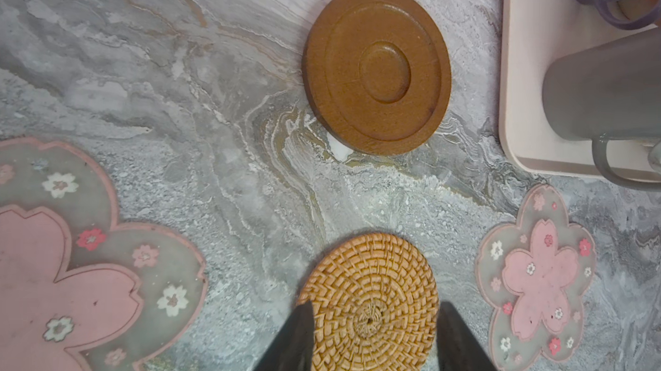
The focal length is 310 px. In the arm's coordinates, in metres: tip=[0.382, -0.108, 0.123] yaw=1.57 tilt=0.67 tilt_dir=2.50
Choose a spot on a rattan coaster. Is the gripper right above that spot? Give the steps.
Rattan coaster: pixel (368, 286)
Going straight down, the gripper lands at: (295, 237)
Gap right in the picture ≈ 0.047 m
Gap up in the picture ≈ -0.034 m
Picture right, in the arm's axes = (cos(yaw), sin(yaw)) = (cos(1.57), sin(1.57)) = (0.001, 1.000)
Picture up, in the arm's axes = (-sin(yaw), cos(yaw)) = (-1.000, 0.001)
Move = gap right × picture right + gap up × picture up = 0.047 × (0.001, 1.000) + (-0.034) × (-1.000, 0.001) = (0.034, 0.047) m
Target = tip + move = (0.382, -0.108) + (0.034, 0.047) = (0.416, -0.061) m
Distance to move = √(0.034² + 0.047²) = 0.058 m
Lined up (within 0.02 m)? 0.058 ≥ 0.02, so no
